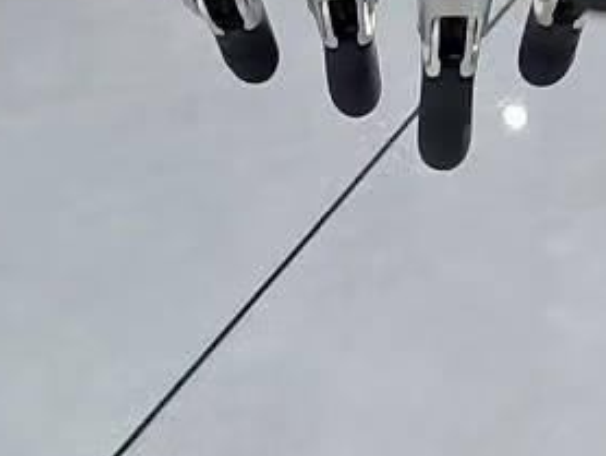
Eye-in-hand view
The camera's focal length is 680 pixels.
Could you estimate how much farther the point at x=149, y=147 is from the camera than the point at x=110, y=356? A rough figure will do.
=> 99 mm
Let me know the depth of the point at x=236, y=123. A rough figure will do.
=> 645 mm
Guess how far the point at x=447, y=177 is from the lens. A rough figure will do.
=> 561 mm
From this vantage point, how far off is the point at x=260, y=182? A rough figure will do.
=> 610 mm
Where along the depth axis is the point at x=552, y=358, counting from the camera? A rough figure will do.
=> 478 mm
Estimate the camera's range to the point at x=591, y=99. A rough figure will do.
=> 557 mm
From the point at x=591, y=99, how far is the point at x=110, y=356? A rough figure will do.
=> 444 mm
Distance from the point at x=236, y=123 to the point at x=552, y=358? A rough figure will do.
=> 351 mm
